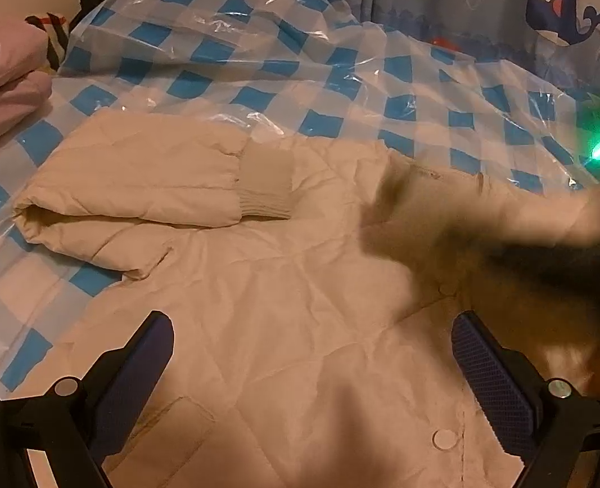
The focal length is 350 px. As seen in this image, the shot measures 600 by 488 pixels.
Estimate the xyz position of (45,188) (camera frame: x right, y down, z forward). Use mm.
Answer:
(-223, -44, 243)

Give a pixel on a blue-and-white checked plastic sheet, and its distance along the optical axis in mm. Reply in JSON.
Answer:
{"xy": [313, 76], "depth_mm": 527}

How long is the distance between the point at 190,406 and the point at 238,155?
0.24 metres

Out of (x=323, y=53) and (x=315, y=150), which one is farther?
(x=323, y=53)

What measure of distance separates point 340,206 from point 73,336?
0.882 feet

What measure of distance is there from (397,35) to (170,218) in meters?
0.56

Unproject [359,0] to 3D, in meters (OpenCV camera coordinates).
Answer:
(0.149, -0.615, 0.720)

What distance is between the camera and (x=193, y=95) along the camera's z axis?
0.48m

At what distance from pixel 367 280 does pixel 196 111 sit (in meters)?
0.35

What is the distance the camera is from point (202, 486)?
0.484 ft

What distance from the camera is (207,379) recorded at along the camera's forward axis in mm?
199

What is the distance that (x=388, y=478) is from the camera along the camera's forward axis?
15.8 centimetres

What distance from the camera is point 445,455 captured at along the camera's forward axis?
0.17 metres

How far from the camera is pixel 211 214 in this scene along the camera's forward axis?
0.30 meters

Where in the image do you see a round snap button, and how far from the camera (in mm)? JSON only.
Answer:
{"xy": [443, 440], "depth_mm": 176}

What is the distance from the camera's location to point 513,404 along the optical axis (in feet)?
0.23

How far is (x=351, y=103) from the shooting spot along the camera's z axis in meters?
0.52

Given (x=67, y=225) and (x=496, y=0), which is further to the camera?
(x=496, y=0)

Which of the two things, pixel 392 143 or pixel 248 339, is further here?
pixel 392 143

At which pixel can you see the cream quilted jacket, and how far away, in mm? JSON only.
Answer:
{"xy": [257, 329], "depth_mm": 229}
